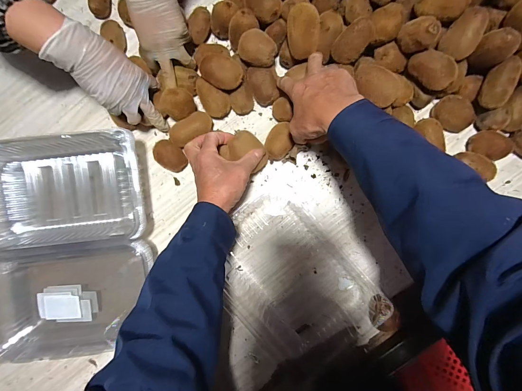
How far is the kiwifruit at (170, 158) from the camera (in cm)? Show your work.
Opposite edges: (154, 145), (185, 168)
Physical size ≈ 6.5 cm
Apparent size = √((185 − 154)² + (168 − 145)²) = 39 px
Focal length ≈ 280 px
Depth = focal length × physical size ÷ apparent size = 280 × 6.5 ÷ 39 = 46.7 cm
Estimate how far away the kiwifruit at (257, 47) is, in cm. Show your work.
Opposite edges: (236, 51), (277, 51)
Physical size ≈ 6.4 cm
Apparent size = 277 − 236 = 41 px
Depth = focal length × physical size ÷ apparent size = 280 × 6.4 ÷ 41 = 43.7 cm
